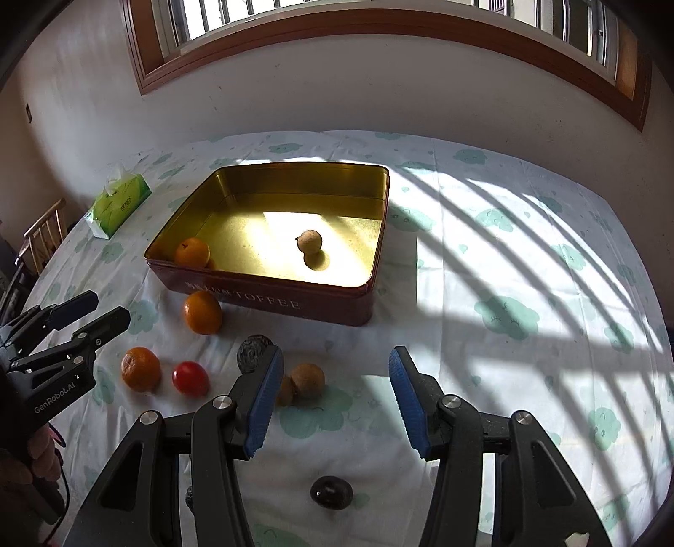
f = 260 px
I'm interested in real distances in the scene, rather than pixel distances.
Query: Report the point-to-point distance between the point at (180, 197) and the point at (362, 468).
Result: around 18.1 in
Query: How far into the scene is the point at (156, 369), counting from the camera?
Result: around 7.1 in
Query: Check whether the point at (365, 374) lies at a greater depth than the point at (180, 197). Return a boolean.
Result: false
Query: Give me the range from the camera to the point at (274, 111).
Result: around 22.3 in
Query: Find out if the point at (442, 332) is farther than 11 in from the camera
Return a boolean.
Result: false
